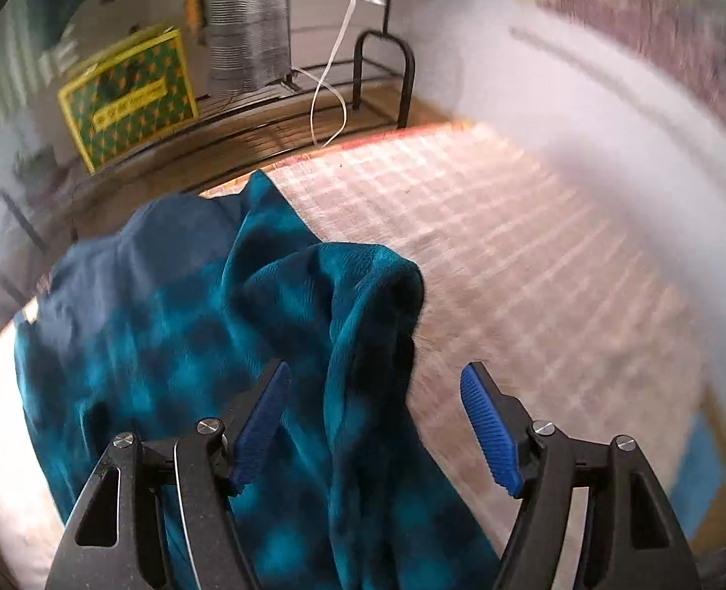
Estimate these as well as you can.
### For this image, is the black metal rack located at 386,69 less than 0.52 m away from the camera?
No.

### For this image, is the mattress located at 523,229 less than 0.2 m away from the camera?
No.

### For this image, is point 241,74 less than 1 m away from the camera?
Yes.

